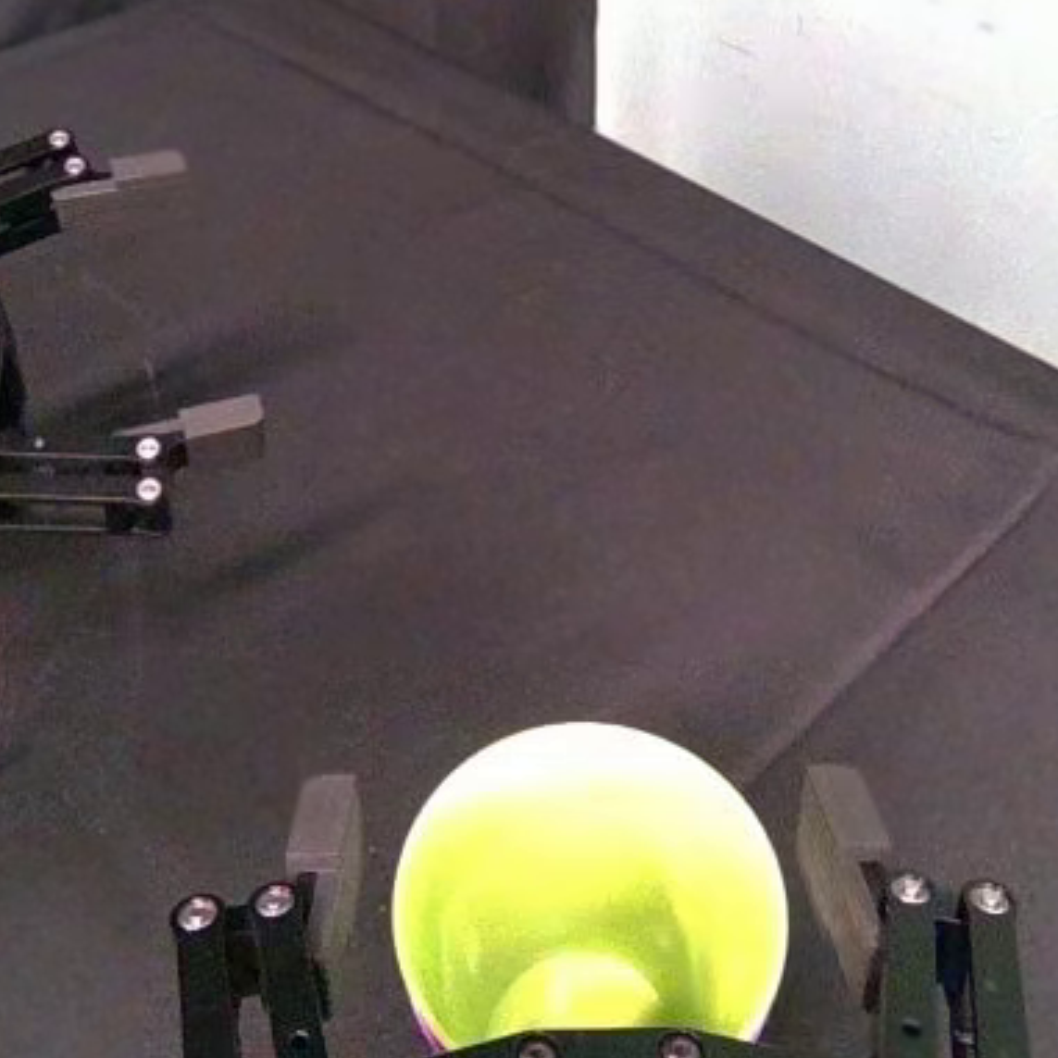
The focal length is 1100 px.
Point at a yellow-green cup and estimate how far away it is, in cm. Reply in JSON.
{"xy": [590, 881], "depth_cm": 21.0}
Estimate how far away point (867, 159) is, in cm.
76.1
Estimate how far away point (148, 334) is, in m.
0.44
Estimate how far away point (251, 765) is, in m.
0.30
